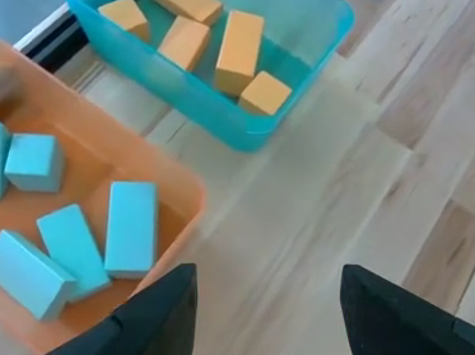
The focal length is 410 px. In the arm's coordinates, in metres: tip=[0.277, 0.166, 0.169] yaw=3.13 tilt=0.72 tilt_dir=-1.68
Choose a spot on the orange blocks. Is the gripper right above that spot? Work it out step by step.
Orange blocks: at (204, 38)
Where the gripper would land: (233, 339)
Gap right in the image ≈ -0.025 m
Gap up in the image ≈ 0.236 m
Image right, in the arm's axes = (cos(yaw), sin(yaw)) = (cos(3.13), sin(3.13)) = (-1.000, 0.012)
Image up, in the arm's axes = (-sin(yaw), cos(yaw)) = (-0.012, -1.000)
Move = gap right · image right + gap up · image up = -0.025 · (-1.000, 0.012) + 0.236 · (-0.012, -1.000) = (0.022, -0.236) m
Target = tip + move = (0.277, 0.166) + (0.022, -0.236) = (0.299, -0.070) m
Distance to move = √(0.022² + (-0.236)²) = 0.237 m
Lined up (within 0.02 m)? 0.237 ≥ 0.02, so no
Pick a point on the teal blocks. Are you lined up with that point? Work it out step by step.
Teal blocks: at (57, 223)
Where the gripper would land: (233, 339)
Gap right in the image ≈ -0.119 m
Gap up in the image ≈ 0.073 m
Image right, in the arm's axes = (cos(yaw), sin(yaw)) = (cos(3.13), sin(3.13)) = (-1.000, 0.012)
Image up, in the arm's axes = (-sin(yaw), cos(yaw)) = (-0.012, -1.000)
Move = gap right · image right + gap up · image up = -0.119 · (-1.000, 0.012) + 0.073 · (-0.012, -1.000) = (0.118, -0.074) m
Target = tip + move = (0.277, 0.166) + (0.118, -0.074) = (0.395, 0.092) m
Distance to move = √(0.118² + (-0.074)²) = 0.139 m
Lined up (within 0.02 m)? 0.139 ≥ 0.02, so no
